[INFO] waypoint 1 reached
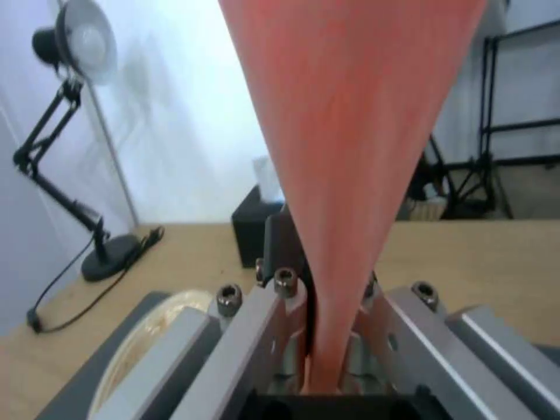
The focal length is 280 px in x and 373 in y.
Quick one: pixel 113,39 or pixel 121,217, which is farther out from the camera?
Pixel 121,217.
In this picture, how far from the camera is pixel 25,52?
About 79.6 cm.
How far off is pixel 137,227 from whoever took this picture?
About 91.3 cm.
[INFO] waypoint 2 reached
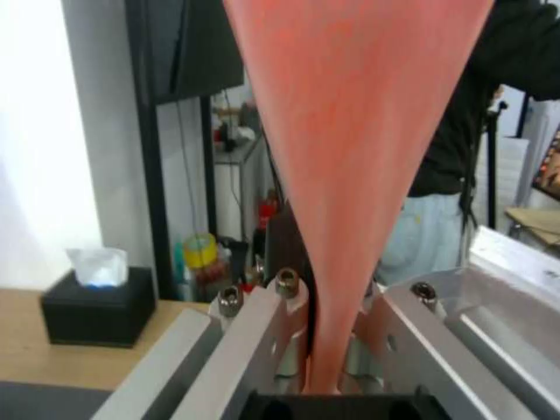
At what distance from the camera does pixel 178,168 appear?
About 107.6 cm.
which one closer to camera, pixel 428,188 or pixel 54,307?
Pixel 54,307.
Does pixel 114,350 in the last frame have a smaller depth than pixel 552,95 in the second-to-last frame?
Yes.
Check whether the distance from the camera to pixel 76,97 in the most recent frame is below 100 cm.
Yes.
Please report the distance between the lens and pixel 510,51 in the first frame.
About 196.4 cm.
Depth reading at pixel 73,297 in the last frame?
About 61.6 cm.
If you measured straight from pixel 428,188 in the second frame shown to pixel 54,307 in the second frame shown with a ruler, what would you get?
About 99.6 cm.
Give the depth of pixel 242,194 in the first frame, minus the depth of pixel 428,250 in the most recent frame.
-16.0 cm.
